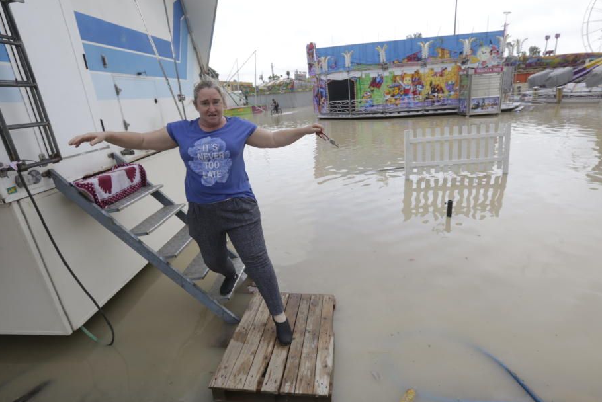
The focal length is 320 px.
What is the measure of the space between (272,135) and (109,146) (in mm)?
2116

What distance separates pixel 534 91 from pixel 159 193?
32.1m

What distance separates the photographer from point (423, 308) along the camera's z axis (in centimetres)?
301

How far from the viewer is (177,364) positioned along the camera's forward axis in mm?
2646

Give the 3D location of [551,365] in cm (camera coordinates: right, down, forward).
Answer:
(187, 122, 230)

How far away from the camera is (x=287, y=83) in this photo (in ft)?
145

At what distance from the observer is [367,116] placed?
69.3ft

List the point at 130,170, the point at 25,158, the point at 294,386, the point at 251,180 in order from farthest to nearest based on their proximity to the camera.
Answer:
the point at 251,180 > the point at 130,170 > the point at 25,158 > the point at 294,386

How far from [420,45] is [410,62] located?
1098 mm

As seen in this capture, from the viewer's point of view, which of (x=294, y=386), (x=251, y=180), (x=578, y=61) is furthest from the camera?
(x=578, y=61)

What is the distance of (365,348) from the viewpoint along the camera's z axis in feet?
8.61

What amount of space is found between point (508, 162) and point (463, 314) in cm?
502

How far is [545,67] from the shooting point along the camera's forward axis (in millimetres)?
31136

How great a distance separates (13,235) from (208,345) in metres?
1.71

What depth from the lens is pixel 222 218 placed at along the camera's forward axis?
7.49 ft

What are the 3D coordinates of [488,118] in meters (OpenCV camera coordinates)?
(10.45, -4.58, 17.35)

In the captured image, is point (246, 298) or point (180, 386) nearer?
point (180, 386)

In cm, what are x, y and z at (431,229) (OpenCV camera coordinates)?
(191, 42, 460)

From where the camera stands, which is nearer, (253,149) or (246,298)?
(246,298)

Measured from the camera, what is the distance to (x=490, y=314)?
2849 millimetres

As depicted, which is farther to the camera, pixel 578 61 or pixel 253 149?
pixel 578 61

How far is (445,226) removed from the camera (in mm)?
4671

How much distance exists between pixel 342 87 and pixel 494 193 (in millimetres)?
18394
